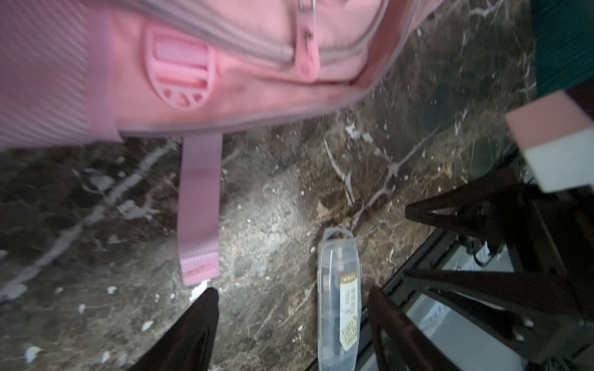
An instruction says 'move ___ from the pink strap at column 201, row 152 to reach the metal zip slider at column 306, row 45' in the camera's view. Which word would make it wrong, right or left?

Left.

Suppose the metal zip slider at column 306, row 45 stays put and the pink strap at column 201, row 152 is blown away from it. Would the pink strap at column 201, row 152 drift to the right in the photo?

No.

